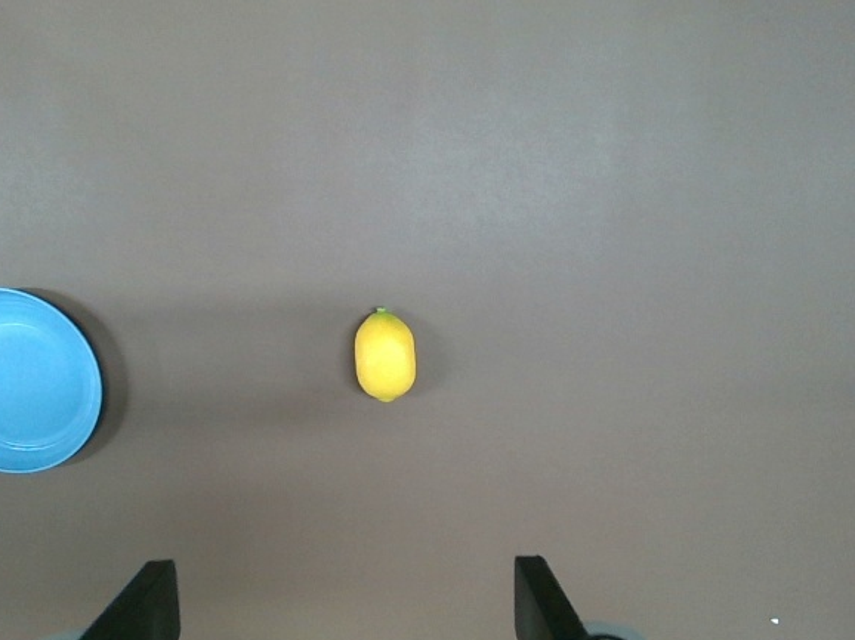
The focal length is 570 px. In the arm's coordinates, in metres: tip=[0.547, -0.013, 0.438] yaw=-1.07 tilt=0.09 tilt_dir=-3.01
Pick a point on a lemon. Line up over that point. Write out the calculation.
Lemon: at (385, 356)
Going straight down, the gripper lands at: (382, 338)
Gap right in the image: about 0.003 m
Gap up in the image: about -0.016 m
Image right, in the arm's axes = (cos(yaw), sin(yaw)) = (cos(-1.07), sin(-1.07)) = (0.480, -0.877)
Image up, in the arm's axes = (-sin(yaw), cos(yaw)) = (0.877, 0.480)
Move = gap right * image right + gap up * image up = 0.003 * (0.480, -0.877) + (-0.016) * (0.877, 0.480) = (-0.013, -0.010) m
Target = tip + move = (0.547, -0.013) + (-0.013, -0.010) = (0.534, -0.023) m
Length of the move = sqrt((-0.013)^2 + (-0.010)^2) = 0.016 m
Lined up before the move (within 0.02 m)? 0.016 < 0.02, so yes
